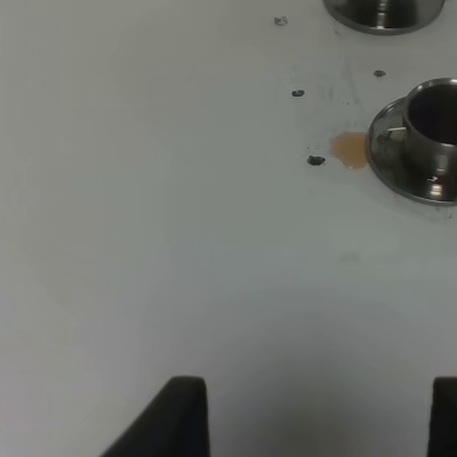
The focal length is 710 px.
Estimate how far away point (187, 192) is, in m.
0.44
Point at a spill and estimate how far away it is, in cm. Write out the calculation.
Position in the image: (349, 146)
Edges: (331, 150), (365, 150)
Span in pixels = 365 - 331 = 34 px
Physical span ~ 2.2 cm
Distance from the camera = focal length * physical span / span in pixels = 710 * 2.2 / 34 = 45.9 cm
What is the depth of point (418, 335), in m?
0.39
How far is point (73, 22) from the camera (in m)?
0.52
